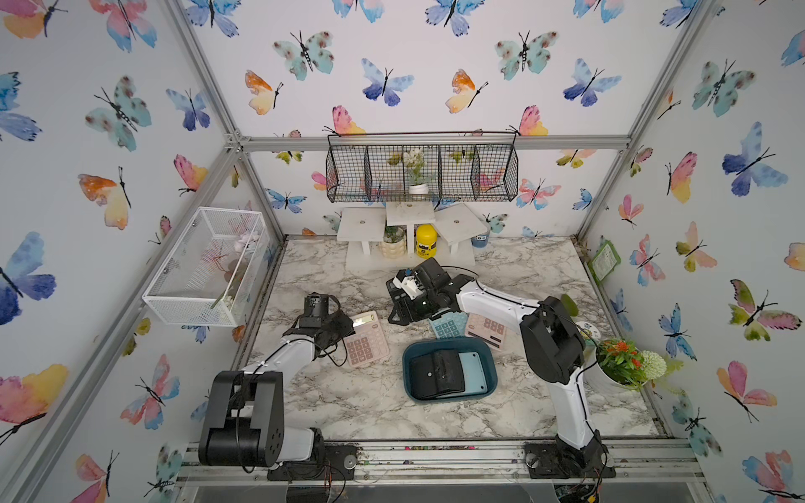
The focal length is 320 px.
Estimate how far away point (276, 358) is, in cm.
53.2
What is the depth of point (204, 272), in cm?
75.1
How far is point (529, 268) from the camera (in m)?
1.139
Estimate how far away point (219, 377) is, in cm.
45.6
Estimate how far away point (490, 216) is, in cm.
118.5
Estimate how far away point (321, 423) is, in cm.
81.4
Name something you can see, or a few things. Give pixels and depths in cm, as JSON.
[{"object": "cream bubble plant pot", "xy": [393, 245], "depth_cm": 109.8}, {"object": "blue can", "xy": [481, 241], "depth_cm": 116.9}]
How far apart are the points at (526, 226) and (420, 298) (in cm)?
61.5
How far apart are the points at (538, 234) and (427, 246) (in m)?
0.469
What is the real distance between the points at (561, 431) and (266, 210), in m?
1.114
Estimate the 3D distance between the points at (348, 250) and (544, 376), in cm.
82.5
